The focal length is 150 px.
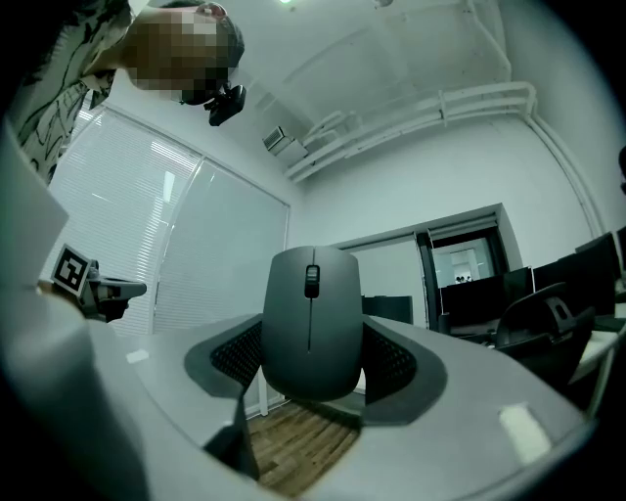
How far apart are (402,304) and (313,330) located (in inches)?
25.64

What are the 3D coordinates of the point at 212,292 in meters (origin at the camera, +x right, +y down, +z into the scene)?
(-0.808, 0.362, 1.017)

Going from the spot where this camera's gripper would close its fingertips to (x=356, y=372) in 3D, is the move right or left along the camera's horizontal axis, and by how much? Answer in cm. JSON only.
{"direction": "right", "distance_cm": 3.7}

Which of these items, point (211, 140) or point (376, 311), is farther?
point (211, 140)

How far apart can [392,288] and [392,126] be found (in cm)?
164.9

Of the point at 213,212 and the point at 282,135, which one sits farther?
the point at 282,135

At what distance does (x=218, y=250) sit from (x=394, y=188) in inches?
69.23

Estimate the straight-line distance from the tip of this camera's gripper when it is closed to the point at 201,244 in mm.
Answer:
1271

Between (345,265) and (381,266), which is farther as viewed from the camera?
(381,266)

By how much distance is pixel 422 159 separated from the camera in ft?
3.964

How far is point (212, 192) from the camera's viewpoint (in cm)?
113.5

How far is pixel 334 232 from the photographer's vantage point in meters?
1.662

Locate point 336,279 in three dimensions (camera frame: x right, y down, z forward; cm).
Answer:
(1.6, 2.2, 9.9)

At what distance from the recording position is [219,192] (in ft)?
3.891

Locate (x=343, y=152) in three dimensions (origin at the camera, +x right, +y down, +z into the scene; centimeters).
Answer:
(34.5, -109.5, 152.1)

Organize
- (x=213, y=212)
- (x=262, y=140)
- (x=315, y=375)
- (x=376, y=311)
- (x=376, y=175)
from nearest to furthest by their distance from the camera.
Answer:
(x=315, y=375)
(x=376, y=311)
(x=213, y=212)
(x=376, y=175)
(x=262, y=140)

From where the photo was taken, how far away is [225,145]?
4.097 ft

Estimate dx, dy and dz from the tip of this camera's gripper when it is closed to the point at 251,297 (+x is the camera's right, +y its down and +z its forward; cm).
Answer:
(-57.5, 42.7, 117.6)

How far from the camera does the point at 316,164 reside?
1742mm

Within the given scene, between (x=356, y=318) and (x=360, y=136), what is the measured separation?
6.152 feet

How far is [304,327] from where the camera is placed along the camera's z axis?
8.7 cm

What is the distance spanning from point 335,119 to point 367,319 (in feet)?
6.795

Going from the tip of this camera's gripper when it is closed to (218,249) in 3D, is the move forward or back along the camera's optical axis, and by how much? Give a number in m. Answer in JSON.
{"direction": "forward", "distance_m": 1.016}

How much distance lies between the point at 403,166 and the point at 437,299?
136.9cm

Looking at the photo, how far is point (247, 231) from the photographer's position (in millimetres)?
1381

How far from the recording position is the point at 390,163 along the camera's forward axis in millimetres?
1434

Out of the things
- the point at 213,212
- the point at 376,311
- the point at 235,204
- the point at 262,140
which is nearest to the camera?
the point at 376,311
